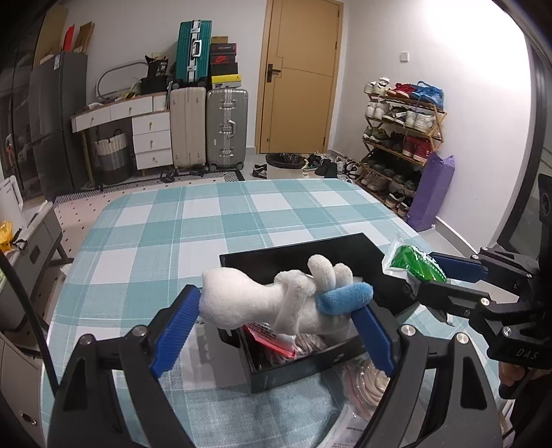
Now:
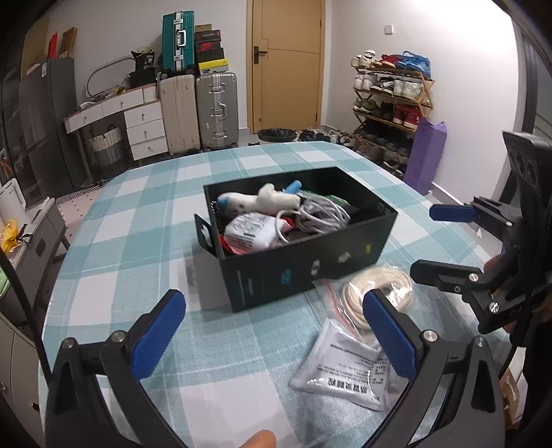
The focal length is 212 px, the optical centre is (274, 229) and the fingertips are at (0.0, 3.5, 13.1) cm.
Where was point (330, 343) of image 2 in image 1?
[346, 426]
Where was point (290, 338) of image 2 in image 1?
[307, 417]
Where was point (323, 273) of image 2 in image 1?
[343, 358]
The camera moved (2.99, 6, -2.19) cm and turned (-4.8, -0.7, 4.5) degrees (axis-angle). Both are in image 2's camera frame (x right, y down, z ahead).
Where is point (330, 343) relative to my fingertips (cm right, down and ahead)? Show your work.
Same point in image 1: (346, 426)
Lens distortion: too large to triangulate
Estimated depth ≈ 14.5 cm
Right of the camera ≈ 4.4 cm
Down from the camera ≈ 9.0 cm
Offset = (right, down, depth) - fingertips = (4.4, 9.0, 14.5) - (0.0, 3.5, 13.1) = (4.4, 5.5, 1.4) cm
If I closed now, would that point be between the fingertips? no
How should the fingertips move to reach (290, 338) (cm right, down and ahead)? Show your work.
Same point in image 1: (307, 417)
Lens distortion: too large to triangulate
Estimated depth ≈ 16.6 cm
Right of the camera ≈ 1.3 cm
Down from the camera ≈ 9.4 cm
Offset = (right, down, depth) - fingertips = (1.3, 9.4, 16.6) - (0.0, 3.5, 13.1) = (1.3, 5.9, 3.5) cm
If I closed now, would that point be between the fingertips? no
